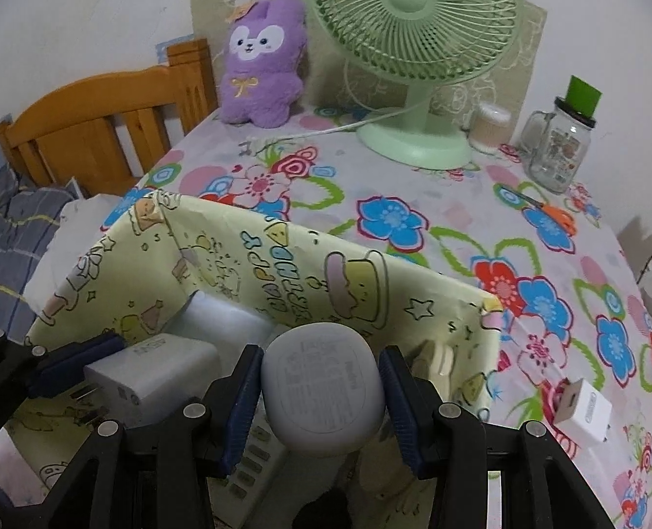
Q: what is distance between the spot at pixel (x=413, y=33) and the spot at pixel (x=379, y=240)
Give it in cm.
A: Looks like 20.8 cm.
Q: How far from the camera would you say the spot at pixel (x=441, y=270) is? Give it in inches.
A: About 9.7 in from the camera.
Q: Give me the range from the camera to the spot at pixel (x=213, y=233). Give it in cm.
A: It's about 15.2 cm away.
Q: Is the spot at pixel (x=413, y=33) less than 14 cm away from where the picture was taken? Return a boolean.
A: false
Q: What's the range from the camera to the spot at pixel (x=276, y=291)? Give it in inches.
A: I'd estimate 6.4 in.
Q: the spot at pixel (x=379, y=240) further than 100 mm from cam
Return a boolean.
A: true
